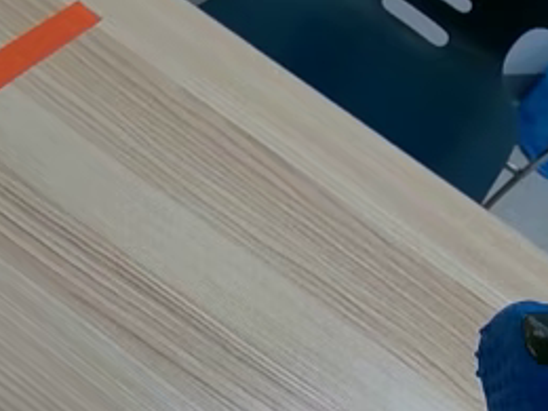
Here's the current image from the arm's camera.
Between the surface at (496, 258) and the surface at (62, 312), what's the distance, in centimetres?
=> approximately 26.7 cm
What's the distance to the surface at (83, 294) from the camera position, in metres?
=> approximately 0.382 m
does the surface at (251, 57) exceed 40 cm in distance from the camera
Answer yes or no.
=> yes
